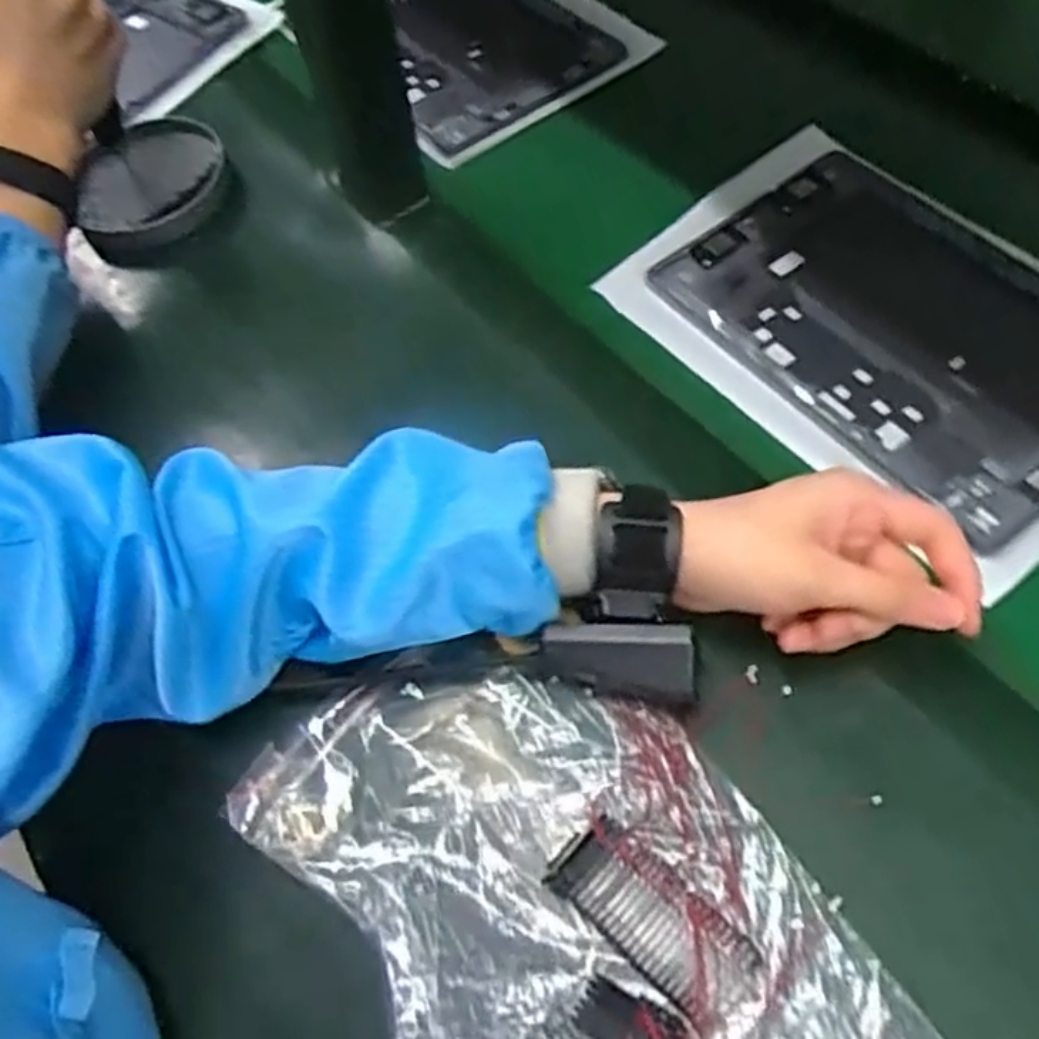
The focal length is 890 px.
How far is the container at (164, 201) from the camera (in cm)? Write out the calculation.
Edge pixels: (78, 188), (231, 188)
Actual span ≈ 10.6 cm
Apparent span = 231 − 78 = 153 px
Depth = focal length × actual span / apparent span = 890 × 10.6 / 153 = 61.7 cm
